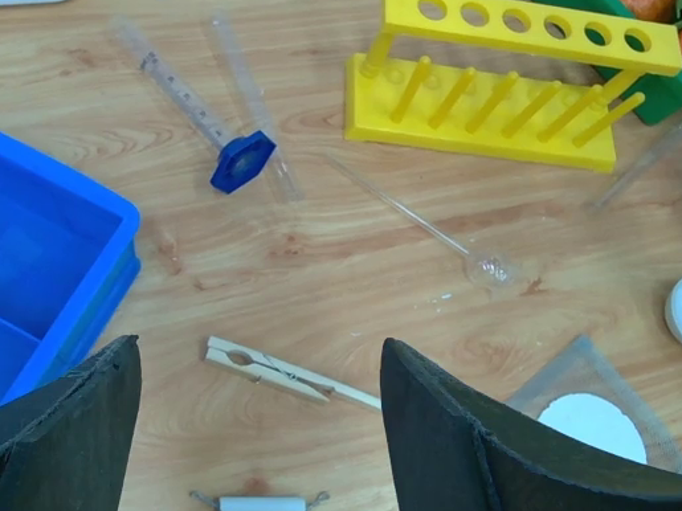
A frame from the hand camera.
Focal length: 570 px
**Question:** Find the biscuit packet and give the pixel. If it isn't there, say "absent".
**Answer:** absent

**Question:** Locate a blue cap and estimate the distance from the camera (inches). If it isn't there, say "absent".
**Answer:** (240, 160), 15.9 inches

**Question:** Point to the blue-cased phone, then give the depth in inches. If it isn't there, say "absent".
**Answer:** absent

